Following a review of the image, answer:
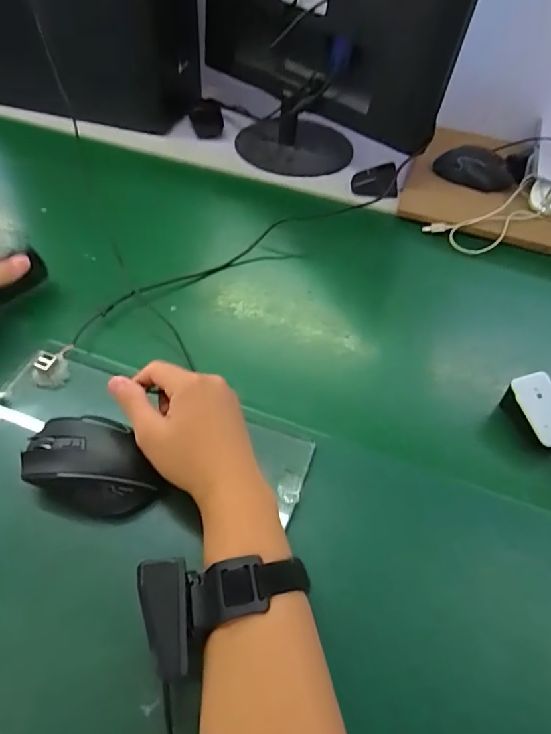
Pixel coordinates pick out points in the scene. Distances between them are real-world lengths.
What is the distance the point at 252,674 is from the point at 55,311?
17.21 inches

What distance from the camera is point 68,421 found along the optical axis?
0.404 m

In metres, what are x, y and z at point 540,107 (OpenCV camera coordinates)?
(0.428, -0.418, 0.772)

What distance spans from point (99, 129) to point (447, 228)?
0.601 m

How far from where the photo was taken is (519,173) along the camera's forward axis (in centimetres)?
71.3

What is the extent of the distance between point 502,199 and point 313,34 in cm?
34.7

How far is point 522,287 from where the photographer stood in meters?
0.615

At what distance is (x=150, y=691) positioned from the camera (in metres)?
0.334

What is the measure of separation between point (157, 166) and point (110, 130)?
134 mm

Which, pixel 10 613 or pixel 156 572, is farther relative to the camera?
pixel 10 613

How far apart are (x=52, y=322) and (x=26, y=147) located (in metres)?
0.399

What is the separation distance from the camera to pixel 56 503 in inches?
15.43

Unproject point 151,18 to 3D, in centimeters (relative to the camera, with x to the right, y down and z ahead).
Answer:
(-21.0, -58.8, 80.7)

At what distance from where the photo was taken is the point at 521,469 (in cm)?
46.9

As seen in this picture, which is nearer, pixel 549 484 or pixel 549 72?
pixel 549 484

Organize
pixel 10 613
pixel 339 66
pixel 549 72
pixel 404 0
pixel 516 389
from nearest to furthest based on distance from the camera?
1. pixel 10 613
2. pixel 516 389
3. pixel 404 0
4. pixel 339 66
5. pixel 549 72

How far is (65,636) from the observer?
0.352 m

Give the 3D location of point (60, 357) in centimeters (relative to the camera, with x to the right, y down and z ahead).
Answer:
(-21.2, -0.9, 47.2)

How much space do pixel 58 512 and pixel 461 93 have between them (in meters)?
0.857

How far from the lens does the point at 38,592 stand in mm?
361

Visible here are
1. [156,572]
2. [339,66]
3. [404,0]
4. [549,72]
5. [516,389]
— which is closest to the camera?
[156,572]

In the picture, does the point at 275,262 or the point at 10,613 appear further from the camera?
the point at 275,262

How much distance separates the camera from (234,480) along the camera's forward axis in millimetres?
359
